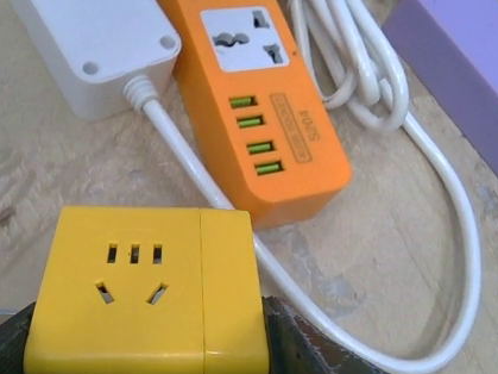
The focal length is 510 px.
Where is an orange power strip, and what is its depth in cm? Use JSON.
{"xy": [275, 160], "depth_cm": 20.7}
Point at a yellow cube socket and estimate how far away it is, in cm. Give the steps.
Location: (146, 347)
Edges: (29, 337), (264, 337)
Size in the image = 264 - 29 = 235 px
Actual size ~ 5.6 cm
Depth = focal length * actual size / size in the image = 510 * 5.6 / 235 = 12.2 cm
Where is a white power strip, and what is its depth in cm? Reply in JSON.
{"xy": [103, 37], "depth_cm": 20.8}
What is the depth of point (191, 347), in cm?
12.1
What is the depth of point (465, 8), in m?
0.268
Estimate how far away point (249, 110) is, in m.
0.213
